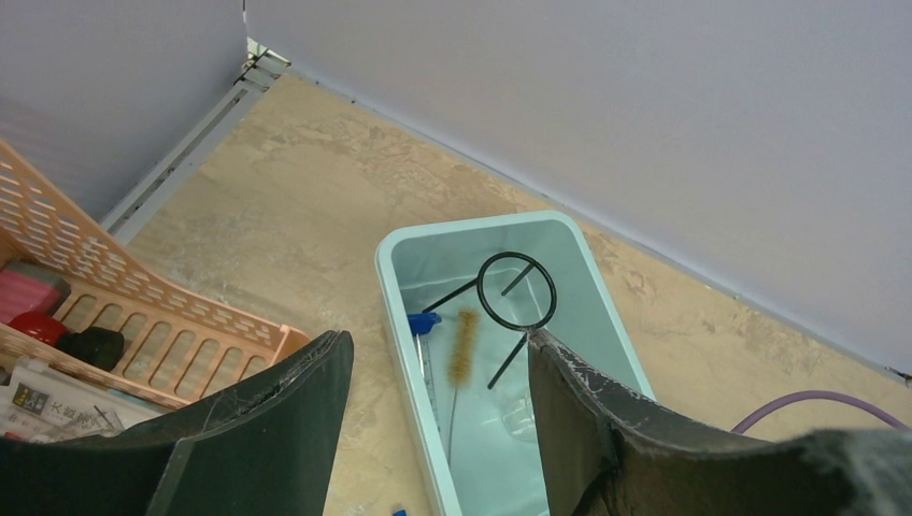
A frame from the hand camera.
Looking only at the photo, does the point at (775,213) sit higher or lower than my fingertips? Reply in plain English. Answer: In the photo, the point at (775,213) appears higher than the fingertips.
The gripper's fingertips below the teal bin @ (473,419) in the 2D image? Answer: No.
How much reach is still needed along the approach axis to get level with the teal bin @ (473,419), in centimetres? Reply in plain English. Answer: Ignoring sideways offset, the teal bin @ (473,419) is ahead of the fingertips along the tool axis by 12.9 cm.
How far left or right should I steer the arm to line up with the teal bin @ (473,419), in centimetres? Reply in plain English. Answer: Measured sideways from the fingers, the position of the teal bin @ (473,419) is 1.9 cm to the right.
